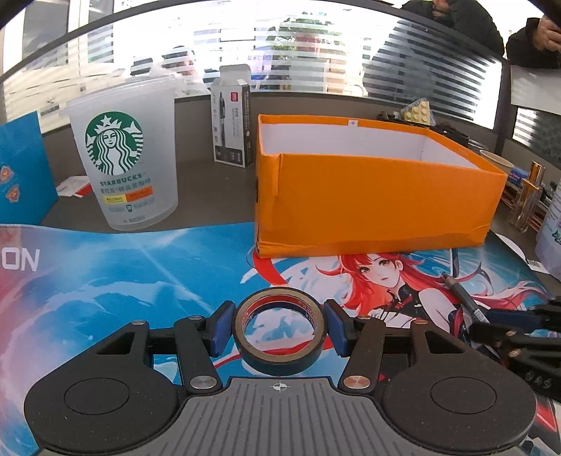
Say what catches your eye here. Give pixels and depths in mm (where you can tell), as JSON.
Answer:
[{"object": "orange box", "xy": [379, 203], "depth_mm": 225}, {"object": "printed desk mat", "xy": [140, 274], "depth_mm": 231}, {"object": "dark pen", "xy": [463, 295], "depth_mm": 202}, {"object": "blue paper bag", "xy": [21, 168]}, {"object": "grey desk", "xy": [210, 196], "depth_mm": 369}, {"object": "pen carton", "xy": [233, 126], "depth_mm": 419}]

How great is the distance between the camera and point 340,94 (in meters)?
0.451

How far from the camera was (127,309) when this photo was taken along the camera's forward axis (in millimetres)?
195

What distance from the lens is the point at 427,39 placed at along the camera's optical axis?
37.0 cm

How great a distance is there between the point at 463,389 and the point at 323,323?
8.7cm

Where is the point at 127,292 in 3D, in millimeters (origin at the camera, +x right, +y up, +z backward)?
(-145, -47, -211)

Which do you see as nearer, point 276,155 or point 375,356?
point 375,356

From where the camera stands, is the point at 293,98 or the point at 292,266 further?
the point at 293,98

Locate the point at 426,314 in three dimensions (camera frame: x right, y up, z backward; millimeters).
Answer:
(128, -64, -200)

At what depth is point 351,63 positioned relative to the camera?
0.416 metres

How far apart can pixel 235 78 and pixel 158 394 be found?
468 millimetres

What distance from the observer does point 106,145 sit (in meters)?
0.218

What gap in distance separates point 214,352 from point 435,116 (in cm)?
63.1

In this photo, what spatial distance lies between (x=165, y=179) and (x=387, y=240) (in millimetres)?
269

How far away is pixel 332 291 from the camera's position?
224mm

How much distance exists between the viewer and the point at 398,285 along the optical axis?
23.0 cm

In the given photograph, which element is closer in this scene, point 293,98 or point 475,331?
point 475,331

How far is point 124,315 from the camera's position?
0.190 metres
